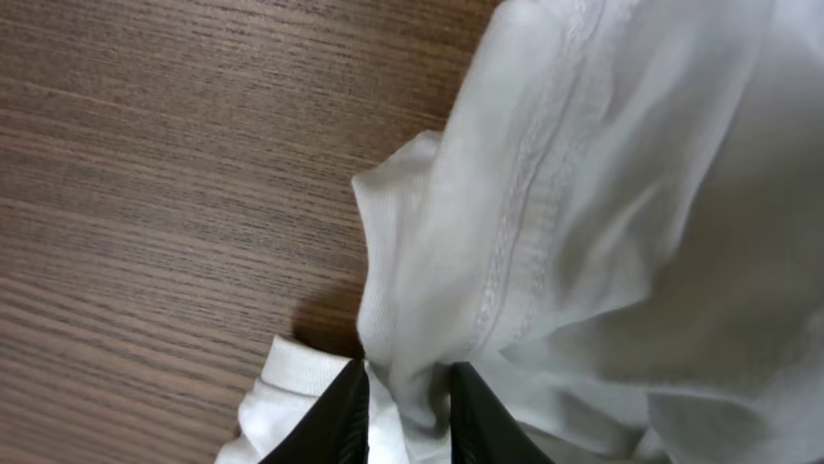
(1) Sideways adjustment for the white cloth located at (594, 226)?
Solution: right: 0.045 metres
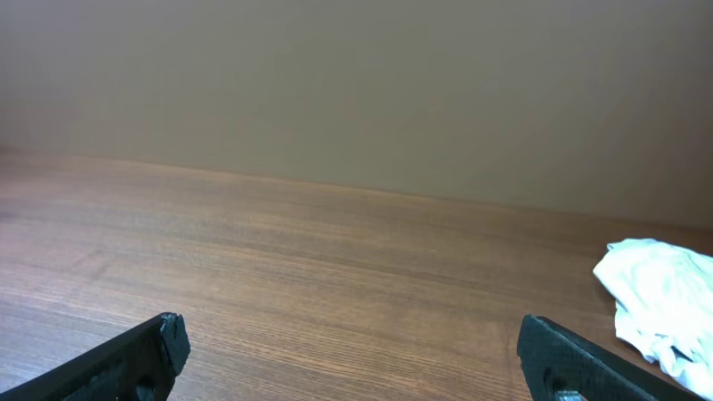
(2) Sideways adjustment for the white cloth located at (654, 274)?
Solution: right: 0.309 metres
